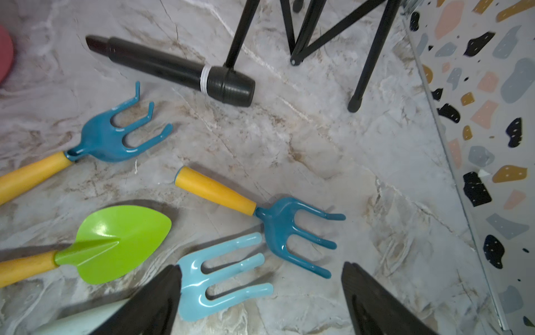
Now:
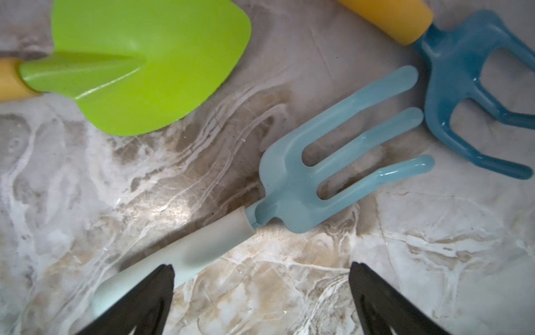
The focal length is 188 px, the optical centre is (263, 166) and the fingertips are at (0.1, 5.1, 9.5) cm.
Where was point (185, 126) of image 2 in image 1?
[136, 272]
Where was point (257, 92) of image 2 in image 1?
[179, 247]
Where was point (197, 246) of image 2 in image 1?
out of view
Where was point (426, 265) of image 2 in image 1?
out of view
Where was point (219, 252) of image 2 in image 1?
out of view
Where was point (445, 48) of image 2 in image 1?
[273, 213]
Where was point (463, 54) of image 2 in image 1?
[283, 214]
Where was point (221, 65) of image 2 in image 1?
[159, 238]
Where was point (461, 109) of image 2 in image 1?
[293, 239]
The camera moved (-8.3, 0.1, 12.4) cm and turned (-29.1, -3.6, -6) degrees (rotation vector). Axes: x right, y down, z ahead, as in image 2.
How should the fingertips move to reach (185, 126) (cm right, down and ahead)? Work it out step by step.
Same point in image 1: (136, 272)
Lens distortion: small, but non-square pixels can throw off triangulation
Depth by eye: about 11.4 cm
Right of the camera = (x - centre x) * depth / focal length = (185 - 263) * 11.4 / 188 = -4.7 cm
Down from the camera = (y - centre y) * depth / focal length = (126 - 166) * 11.4 / 188 = -2.4 cm
Offset = (right, down, depth) - fingertips = (-4.7, -2.4, 11.4) - (0.1, 5.1, 9.5) = (-4.8, -7.5, 1.9) cm
Is that point where the fingertips would close? no
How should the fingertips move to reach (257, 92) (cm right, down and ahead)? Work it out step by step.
Same point in image 1: (179, 247)
Lens distortion: small
With the camera's turn undone = (179, 247) rotated by (29.1, 3.6, 6) degrees = (196, 139)
Disparity in x = 196 - 257 = -61 px
Pixels from centre = 196 - 263 = -67 px
Depth = (focal length * move right - pixels from centre * move ahead) / disparity = (188 * (-8.3) - (-67) * 12.4) / (-61) = (-1560.4 - (-830.8)) / (-61) = -729.6 / (-61) = 12.0 cm
Right of the camera: about -0.4 cm
Down from the camera: about -4.4 cm
Offset = (right, down, depth) - fingertips = (-0.4, -4.4, 12.0) - (0.1, 5.1, 9.5) = (-0.5, -9.5, 2.5) cm
Is that point where the fingertips would close? no
